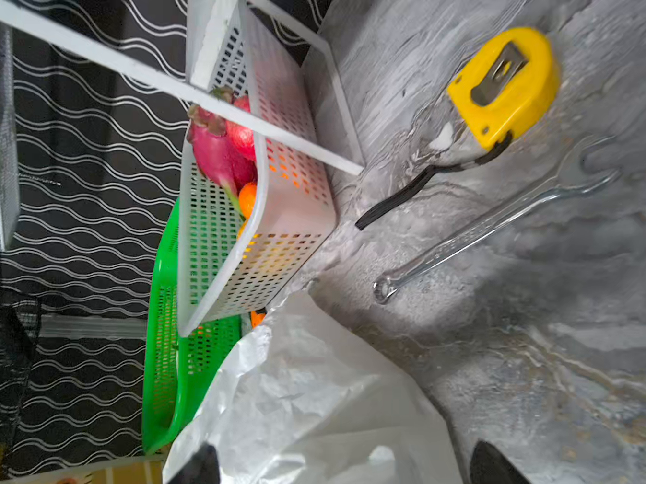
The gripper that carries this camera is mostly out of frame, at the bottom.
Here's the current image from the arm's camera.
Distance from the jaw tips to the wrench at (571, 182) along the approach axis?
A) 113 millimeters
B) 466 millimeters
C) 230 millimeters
A
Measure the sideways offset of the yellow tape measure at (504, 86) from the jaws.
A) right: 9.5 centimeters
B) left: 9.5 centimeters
A
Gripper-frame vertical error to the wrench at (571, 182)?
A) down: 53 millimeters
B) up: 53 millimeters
B
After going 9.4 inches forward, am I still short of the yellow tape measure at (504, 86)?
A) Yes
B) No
B
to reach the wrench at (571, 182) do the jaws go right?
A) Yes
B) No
A
